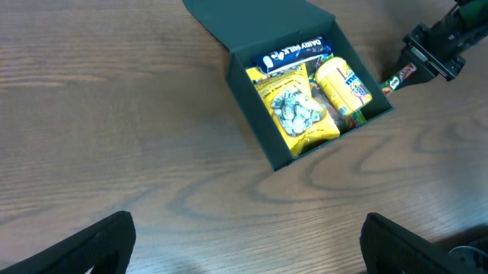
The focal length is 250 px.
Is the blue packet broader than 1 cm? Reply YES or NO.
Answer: YES
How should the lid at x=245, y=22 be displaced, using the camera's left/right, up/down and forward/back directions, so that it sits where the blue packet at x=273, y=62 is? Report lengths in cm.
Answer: Right: 4.6 cm; down: 9.5 cm; back: 6.5 cm
